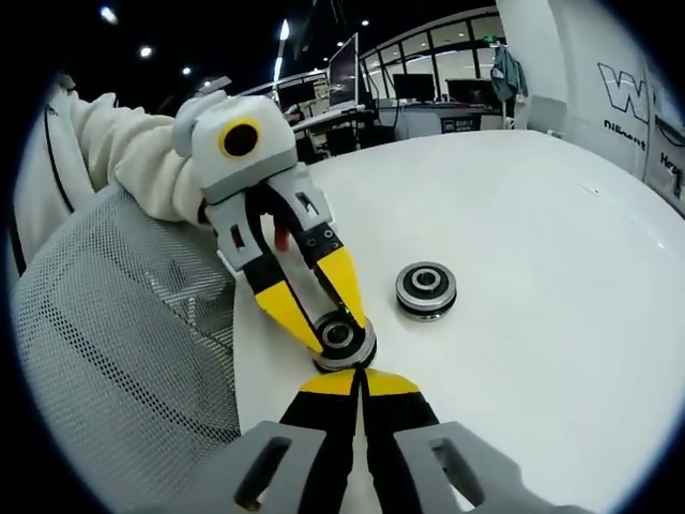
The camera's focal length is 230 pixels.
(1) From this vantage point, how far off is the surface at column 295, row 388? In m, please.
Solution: 0.127 metres
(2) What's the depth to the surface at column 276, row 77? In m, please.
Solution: 3.893 metres
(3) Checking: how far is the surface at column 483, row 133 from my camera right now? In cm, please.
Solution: 57.4 centimetres
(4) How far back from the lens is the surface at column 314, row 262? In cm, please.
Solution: 13.5 centimetres
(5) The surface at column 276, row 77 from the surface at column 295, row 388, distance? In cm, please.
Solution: 619.7 centimetres
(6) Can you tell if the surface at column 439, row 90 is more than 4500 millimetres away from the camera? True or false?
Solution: false
